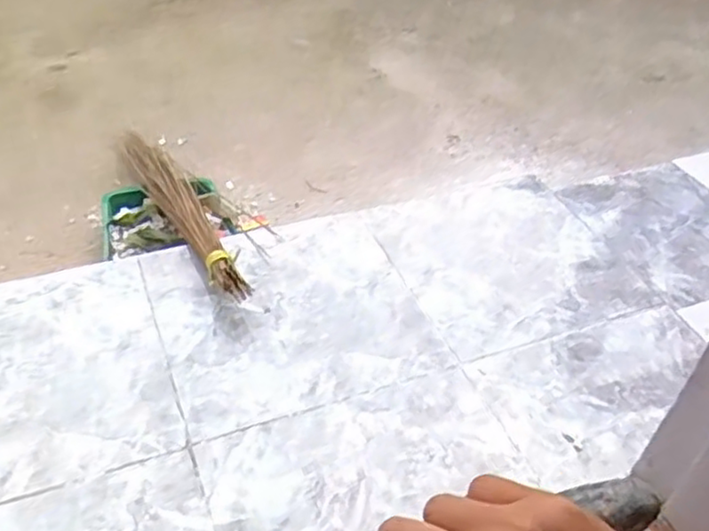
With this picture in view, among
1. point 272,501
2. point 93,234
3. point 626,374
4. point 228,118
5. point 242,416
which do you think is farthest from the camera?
point 228,118

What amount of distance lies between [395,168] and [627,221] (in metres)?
0.521

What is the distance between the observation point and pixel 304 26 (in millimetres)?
2186

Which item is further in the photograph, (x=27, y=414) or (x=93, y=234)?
(x=93, y=234)

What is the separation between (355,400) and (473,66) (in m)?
1.260

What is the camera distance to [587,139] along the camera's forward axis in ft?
5.580

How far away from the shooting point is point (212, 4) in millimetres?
2241

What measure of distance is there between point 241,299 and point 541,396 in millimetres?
464

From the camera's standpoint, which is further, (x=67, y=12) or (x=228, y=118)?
(x=67, y=12)

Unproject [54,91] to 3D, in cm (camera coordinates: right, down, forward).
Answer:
(-76.0, -44.3, 175.9)

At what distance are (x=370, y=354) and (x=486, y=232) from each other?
375mm

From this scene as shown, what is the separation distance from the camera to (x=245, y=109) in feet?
5.710

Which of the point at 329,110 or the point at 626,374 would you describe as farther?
the point at 329,110

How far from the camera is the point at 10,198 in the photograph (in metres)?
1.472

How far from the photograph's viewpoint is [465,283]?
116.3cm

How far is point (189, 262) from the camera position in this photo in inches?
45.26

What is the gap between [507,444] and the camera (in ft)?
3.019

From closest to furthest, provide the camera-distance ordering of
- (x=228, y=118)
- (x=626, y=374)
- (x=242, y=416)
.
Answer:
(x=242, y=416)
(x=626, y=374)
(x=228, y=118)

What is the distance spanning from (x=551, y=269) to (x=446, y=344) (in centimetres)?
26.3

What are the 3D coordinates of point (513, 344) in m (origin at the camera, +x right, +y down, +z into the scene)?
(0.246, 0.121, 1.068)

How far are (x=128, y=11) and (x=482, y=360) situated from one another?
5.703ft

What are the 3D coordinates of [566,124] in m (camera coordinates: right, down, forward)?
(0.537, -0.357, 1.758)

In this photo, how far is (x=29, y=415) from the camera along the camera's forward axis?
917mm
